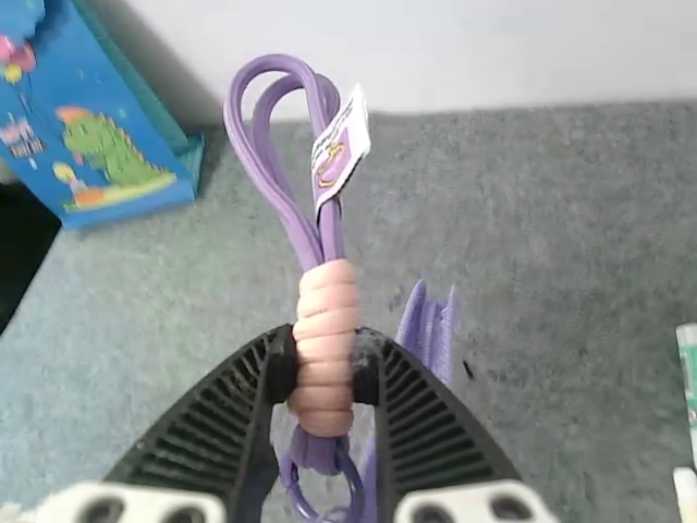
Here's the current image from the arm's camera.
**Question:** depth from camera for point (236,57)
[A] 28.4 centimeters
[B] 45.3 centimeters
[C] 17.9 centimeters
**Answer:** [B]

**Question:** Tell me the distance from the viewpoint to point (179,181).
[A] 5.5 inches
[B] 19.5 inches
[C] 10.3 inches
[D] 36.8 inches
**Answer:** [B]

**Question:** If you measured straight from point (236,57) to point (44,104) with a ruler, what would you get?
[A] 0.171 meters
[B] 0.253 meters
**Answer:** [A]

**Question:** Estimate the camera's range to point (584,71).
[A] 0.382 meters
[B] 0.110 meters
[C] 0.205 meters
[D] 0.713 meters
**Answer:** [A]

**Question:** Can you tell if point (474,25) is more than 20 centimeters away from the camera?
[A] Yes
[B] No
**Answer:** [A]

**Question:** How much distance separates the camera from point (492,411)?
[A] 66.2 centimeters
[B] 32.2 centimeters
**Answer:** [B]

